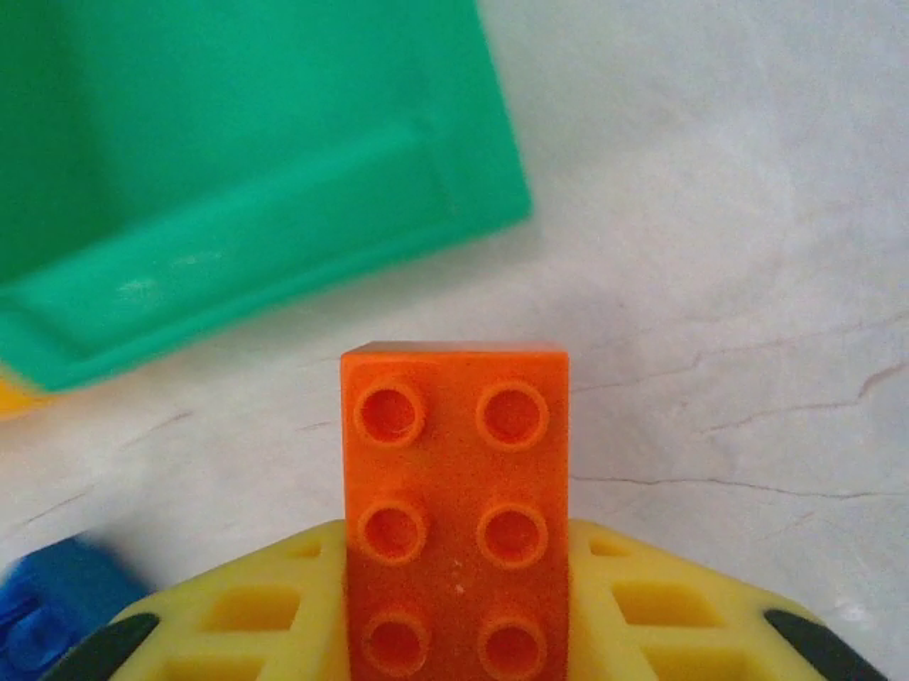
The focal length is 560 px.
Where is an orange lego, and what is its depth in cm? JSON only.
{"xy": [456, 429], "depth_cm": 7.4}
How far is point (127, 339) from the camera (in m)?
0.120
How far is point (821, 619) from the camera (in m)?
0.124
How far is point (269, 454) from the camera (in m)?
0.153
